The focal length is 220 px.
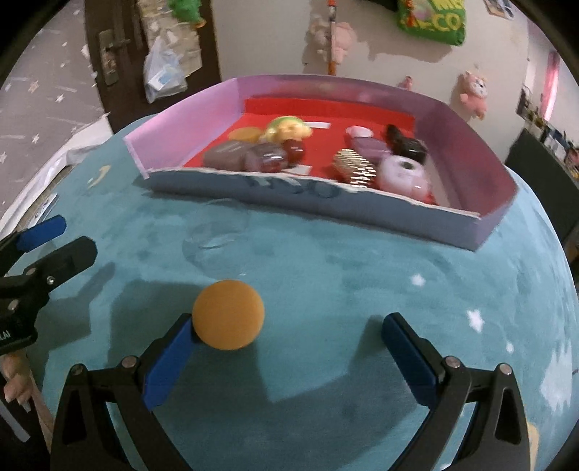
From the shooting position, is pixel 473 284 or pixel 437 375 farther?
pixel 473 284

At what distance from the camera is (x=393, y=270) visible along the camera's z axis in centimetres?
13.1

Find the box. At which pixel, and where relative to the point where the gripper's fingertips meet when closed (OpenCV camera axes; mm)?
(326, 203), offset (23, -68, 13)

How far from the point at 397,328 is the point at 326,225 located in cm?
8.8

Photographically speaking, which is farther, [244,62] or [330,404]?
[244,62]

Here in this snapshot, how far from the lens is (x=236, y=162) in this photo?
0.181 metres

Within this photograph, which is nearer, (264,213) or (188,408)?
(188,408)

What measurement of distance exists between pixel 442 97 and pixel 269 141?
1177 millimetres

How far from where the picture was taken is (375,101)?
24.2cm

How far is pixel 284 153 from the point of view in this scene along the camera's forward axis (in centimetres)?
17.6

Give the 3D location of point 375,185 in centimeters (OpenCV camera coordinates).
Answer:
(7.3, -5.6, 17.5)

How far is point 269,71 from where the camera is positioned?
935 mm

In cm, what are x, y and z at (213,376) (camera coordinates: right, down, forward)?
(-4.0, 6.5, 9.8)

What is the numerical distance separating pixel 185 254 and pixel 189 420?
110mm

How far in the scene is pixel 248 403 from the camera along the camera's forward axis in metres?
0.090

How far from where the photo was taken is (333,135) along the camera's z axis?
0.803 ft

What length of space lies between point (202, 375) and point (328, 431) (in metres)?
0.071

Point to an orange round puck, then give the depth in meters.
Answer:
[228,314], 0.101 meters

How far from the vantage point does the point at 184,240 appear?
154 mm
